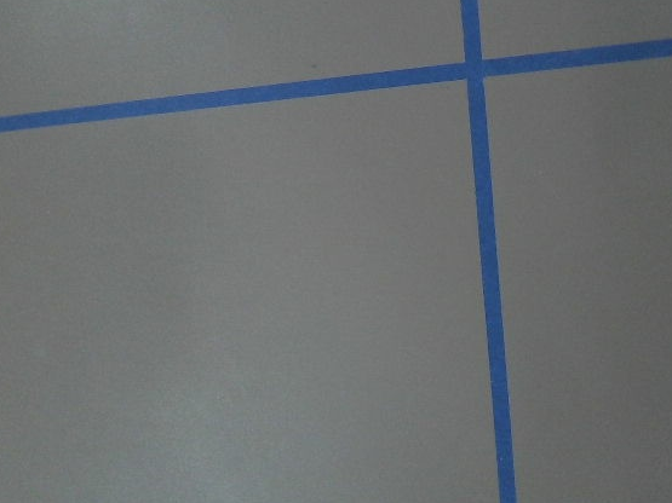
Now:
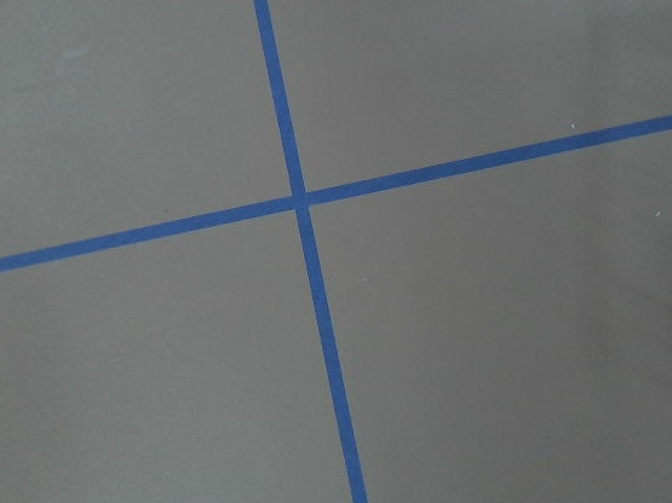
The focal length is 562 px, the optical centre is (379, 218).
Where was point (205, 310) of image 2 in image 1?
[349, 186]
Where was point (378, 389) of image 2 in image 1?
[538, 301]
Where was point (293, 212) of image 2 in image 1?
[464, 82]
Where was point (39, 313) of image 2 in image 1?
[165, 168]
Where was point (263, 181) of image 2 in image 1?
[432, 42]
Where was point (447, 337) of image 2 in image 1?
[631, 252]
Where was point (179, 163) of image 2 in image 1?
[335, 11]
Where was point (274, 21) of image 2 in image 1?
out of view
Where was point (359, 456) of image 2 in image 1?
[506, 371]
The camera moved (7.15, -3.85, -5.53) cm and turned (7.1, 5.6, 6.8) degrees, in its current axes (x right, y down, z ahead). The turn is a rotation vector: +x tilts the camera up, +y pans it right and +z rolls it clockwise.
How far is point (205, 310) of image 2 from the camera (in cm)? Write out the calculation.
Match in image 1: (349, 186)
Lens distortion: small
Corrected for the turn = (349, 186) rotated by (-7.1, -5.6, -6.8) degrees = (294, 263)
Disparity in x = 294 - 205 = 89 px
Pixels from centre = 294 - 379 = -85 px
Depth = (focal length · move right - pixels from centre · move ahead) / disparity = (562 · 7.15 - (-85) · (-5.53)) / 89 = (4018.3 - 470.05) / 89 = 3548.25 / 89 = 39.9 cm
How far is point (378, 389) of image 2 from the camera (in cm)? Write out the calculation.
Match in image 1: (538, 301)
Lens distortion: small
Corrected for the turn = (538, 301) rotated by (-7.1, -5.6, -6.8) degrees = (496, 354)
Disparity in x = 496 - 378 = 118 px
Pixels from centre = 496 - 379 = 117 px
Depth = (focal length · move right - pixels from centre · move ahead) / disparity = (562 · 7.15 - 117 · (-5.53)) / 118 = (4018.3 - (-647.01)) / 118 = 4665.31 / 118 = 39.5 cm
